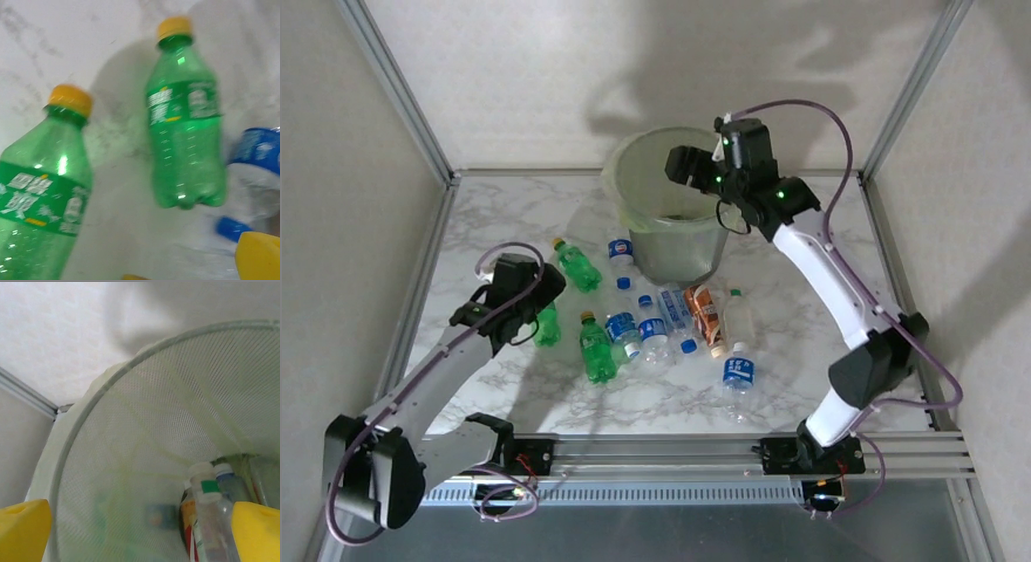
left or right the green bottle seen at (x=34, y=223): left
